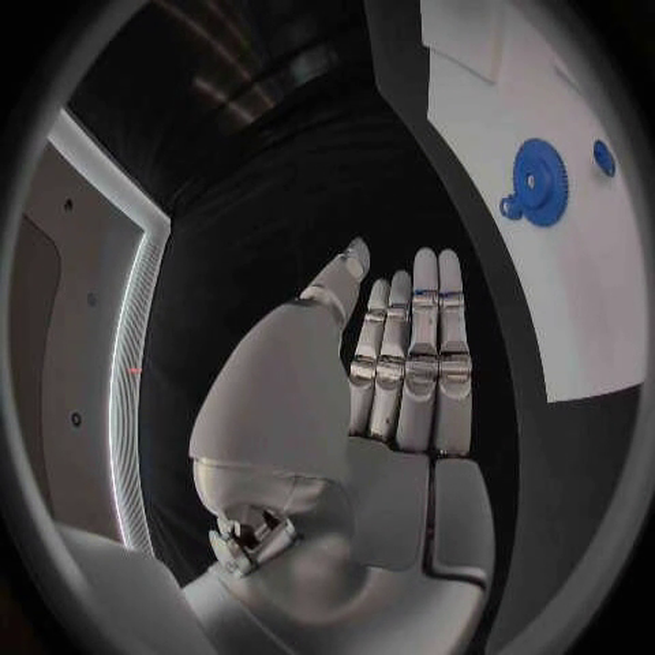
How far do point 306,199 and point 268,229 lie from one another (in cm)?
23.1

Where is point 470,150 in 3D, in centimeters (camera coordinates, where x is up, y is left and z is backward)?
(18.3, -18.1, -15.4)

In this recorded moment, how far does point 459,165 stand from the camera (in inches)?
7.67

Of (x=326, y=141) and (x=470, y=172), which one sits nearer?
(x=470, y=172)

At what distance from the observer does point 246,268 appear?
0.868 m

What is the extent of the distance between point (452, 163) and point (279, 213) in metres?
0.852

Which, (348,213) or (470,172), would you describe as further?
(348,213)

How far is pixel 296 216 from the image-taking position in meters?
0.840

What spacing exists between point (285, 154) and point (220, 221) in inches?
21.37

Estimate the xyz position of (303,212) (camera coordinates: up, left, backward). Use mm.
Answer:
(453, 126, -832)

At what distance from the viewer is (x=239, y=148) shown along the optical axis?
3.244 feet

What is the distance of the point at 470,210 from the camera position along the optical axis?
0.209 m

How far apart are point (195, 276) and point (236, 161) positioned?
0.750 m

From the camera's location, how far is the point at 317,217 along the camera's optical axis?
805 mm

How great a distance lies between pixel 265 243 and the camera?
86.1 centimetres

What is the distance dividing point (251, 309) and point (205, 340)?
343 millimetres

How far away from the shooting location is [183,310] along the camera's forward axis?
96.6 cm

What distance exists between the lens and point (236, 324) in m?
0.811

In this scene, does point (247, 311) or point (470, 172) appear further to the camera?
point (247, 311)

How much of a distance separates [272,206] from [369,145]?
0.597 m

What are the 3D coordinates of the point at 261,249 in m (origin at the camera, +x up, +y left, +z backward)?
(0.318, 0.343, -0.862)
